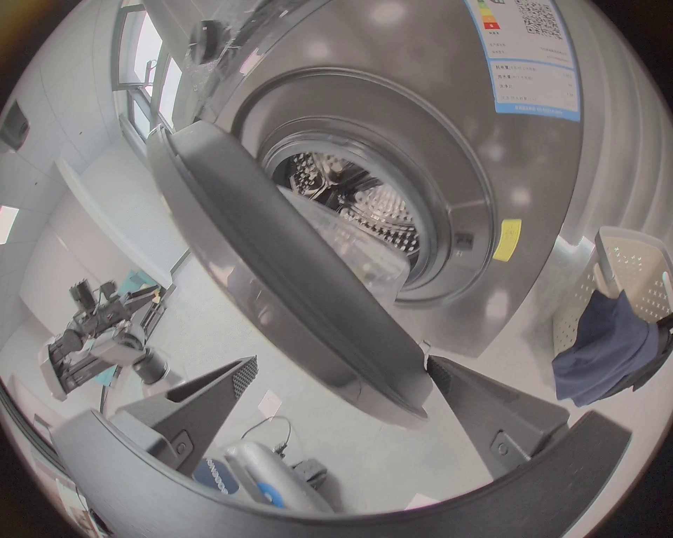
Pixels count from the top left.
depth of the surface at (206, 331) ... 114.6 cm.
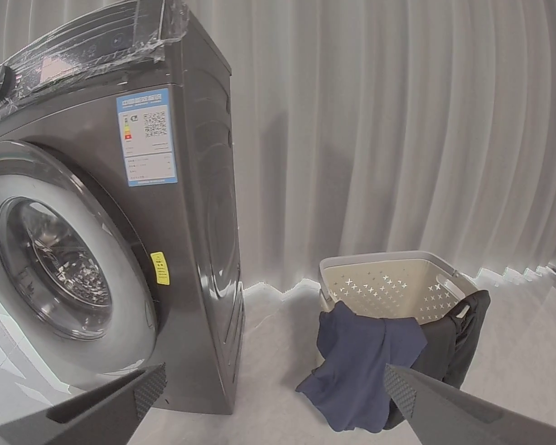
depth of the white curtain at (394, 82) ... 73.8 cm.
